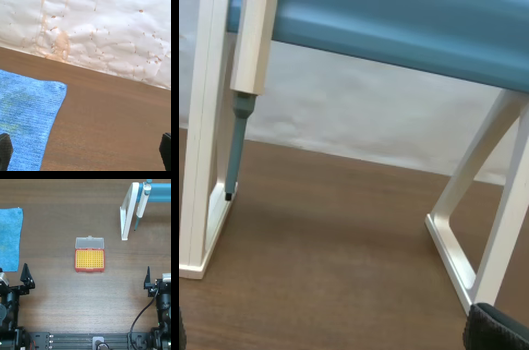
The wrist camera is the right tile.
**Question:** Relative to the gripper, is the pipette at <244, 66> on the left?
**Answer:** yes

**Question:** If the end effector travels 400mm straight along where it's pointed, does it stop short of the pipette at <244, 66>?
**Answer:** no

